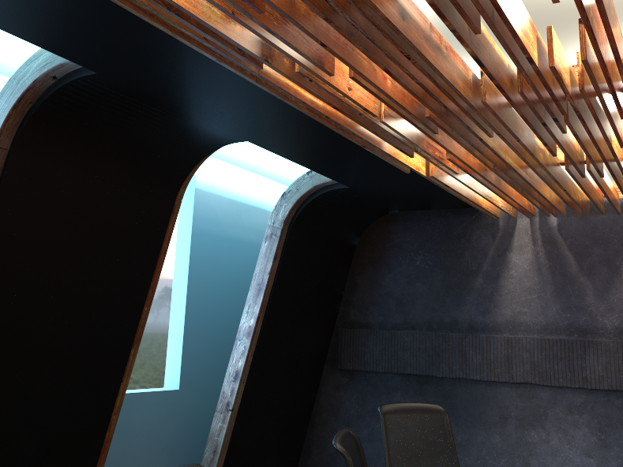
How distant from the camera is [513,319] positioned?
7288 millimetres

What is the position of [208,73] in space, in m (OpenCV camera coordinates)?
(-0.56, -0.88, 3.72)

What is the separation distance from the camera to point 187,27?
290cm

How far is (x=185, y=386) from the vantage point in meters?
7.31

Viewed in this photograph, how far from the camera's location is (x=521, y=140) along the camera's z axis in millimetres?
4422

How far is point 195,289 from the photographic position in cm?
749

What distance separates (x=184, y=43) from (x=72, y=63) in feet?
2.80

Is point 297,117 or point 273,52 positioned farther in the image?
point 297,117

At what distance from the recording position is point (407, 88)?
351 cm

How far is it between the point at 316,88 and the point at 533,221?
435 centimetres

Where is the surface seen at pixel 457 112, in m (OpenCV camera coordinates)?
(0.84, -0.70, 3.99)

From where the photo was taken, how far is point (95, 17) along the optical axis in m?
3.05

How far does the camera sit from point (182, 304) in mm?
7362

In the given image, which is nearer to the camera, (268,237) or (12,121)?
(12,121)

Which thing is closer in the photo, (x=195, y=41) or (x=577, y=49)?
(x=195, y=41)

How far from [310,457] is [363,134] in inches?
190

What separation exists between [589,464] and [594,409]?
483mm

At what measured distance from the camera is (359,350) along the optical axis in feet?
26.3

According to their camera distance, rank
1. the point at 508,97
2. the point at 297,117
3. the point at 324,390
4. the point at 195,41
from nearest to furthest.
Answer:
the point at 195,41
the point at 508,97
the point at 297,117
the point at 324,390

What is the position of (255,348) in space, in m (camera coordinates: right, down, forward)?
(-0.55, 1.10, 6.89)

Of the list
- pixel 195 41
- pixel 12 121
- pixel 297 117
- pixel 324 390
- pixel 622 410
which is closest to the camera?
pixel 195 41

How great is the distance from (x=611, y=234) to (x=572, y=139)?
239cm

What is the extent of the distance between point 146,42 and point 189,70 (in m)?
0.40
